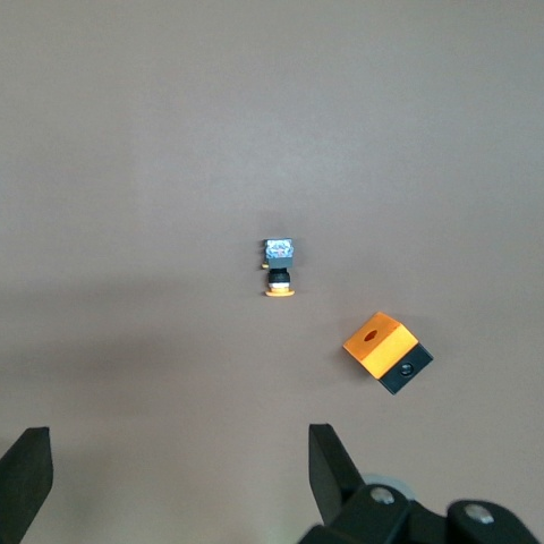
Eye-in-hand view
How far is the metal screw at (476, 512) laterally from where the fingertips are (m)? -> right: 0.069
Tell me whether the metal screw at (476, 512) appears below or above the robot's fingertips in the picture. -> below
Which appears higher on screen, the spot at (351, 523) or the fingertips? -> the fingertips
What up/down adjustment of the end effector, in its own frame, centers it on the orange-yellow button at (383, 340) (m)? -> down: 0.068
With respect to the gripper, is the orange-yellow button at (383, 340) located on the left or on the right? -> right
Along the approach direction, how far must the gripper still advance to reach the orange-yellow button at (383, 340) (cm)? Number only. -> 37.8
